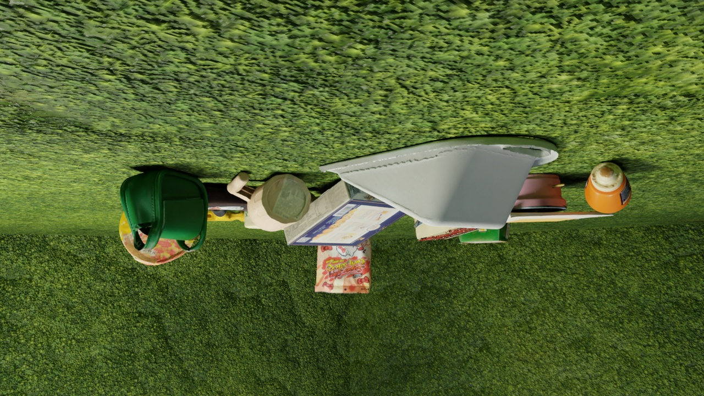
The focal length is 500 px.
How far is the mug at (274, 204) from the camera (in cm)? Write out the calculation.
Opposite edges: (227, 190), (309, 191)
Real span ≈ 13.2 cm
Span in the image = √((309 - 227)² + (191 - 190)²) = 82 px
Distance from the camera = focal length × real span / span in the image = 500 × 13.2 / 82 = 80.5 cm
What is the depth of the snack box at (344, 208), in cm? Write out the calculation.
Opposite edges: (284, 231), (404, 214)
Real span ≈ 22.2 cm
Span in the image = √((404 - 284)² + (231 - 214)²) = 121 px
Distance from the camera = focal length × real span / span in the image = 500 × 22.2 / 121 = 91.7 cm
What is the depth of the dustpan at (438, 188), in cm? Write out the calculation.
Opposite edges: (327, 164), (541, 164)
Real span ≈ 29.0 cm
Span in the image = 541 - 327 = 214 px
Distance from the camera = focal length × real span / span in the image = 500 × 29.0 / 214 = 67.8 cm
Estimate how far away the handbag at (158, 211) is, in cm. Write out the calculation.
Opposite edges: (121, 204), (207, 204)
Real span ≈ 12.8 cm
Span in the image = 207 - 121 = 86 px
Distance from the camera = focal length × real span / span in the image = 500 × 12.8 / 86 = 74.4 cm
